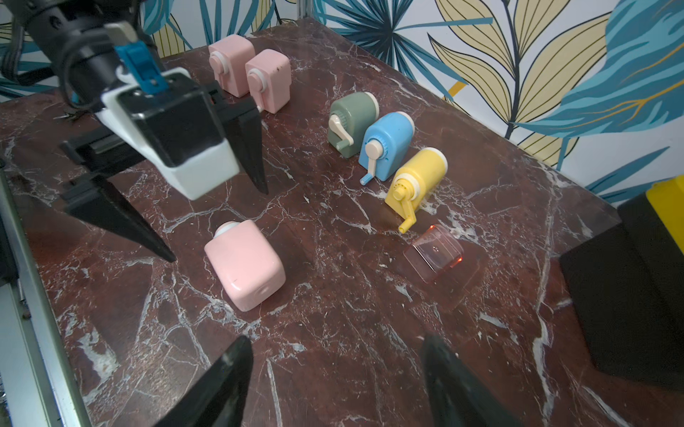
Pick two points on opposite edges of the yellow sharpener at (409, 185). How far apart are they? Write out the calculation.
True size ≈ 4.5 cm
Edge pixels: (394, 176), (425, 195)
Size in the image = √((425 − 394)² + (195 − 176)²) = 36 px
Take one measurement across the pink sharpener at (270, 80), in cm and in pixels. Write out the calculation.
True size ≈ 7.9 cm
Edge pixels: (248, 84), (291, 77)
Size in the image = √((291 − 248)² + (84 − 77)²) = 44 px
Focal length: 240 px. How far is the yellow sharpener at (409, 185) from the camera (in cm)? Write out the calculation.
Distance = focal length × true size / size in the image = 240 × 4.5 / 36 = 30.0 cm
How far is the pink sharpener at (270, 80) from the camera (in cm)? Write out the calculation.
Distance = focal length × true size / size in the image = 240 × 7.9 / 44 = 43.1 cm
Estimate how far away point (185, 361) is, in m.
0.246
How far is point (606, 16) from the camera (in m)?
0.359
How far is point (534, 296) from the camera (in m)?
0.322
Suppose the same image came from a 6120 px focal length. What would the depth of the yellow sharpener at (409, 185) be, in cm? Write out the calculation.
Distance = focal length × true size / size in the image = 6120 × 4.5 / 36 = 765.0 cm
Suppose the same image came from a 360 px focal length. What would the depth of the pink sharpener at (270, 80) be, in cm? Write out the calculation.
Distance = focal length × true size / size in the image = 360 × 7.9 / 44 = 64.6 cm
